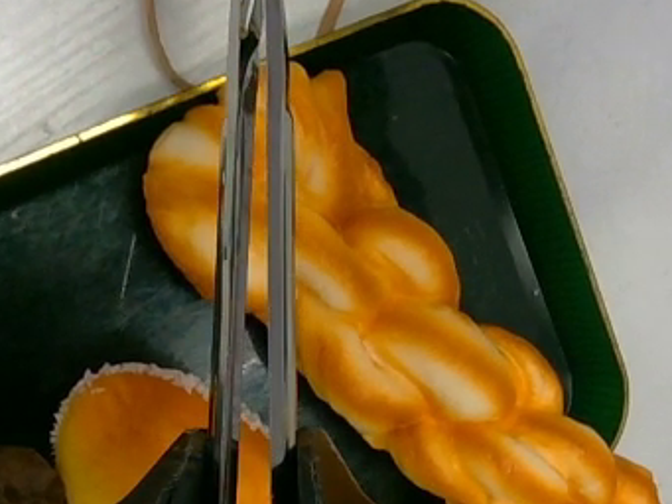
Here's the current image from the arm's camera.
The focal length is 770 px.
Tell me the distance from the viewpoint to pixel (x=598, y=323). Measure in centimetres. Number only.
28.8
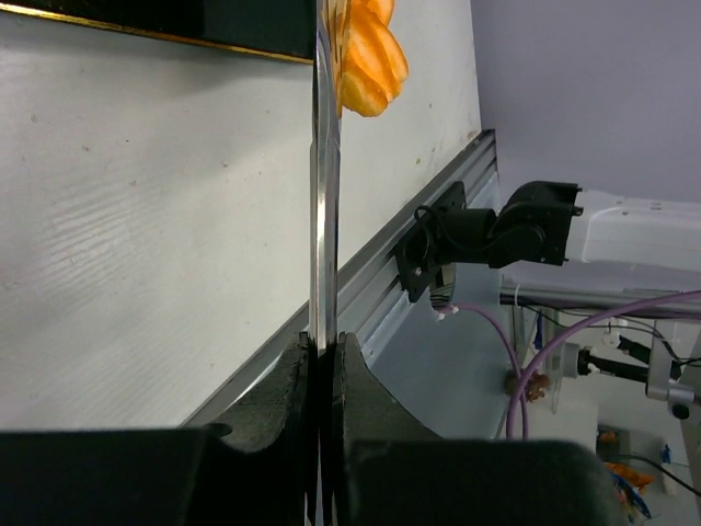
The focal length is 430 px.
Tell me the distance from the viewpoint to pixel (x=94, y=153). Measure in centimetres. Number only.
18.3
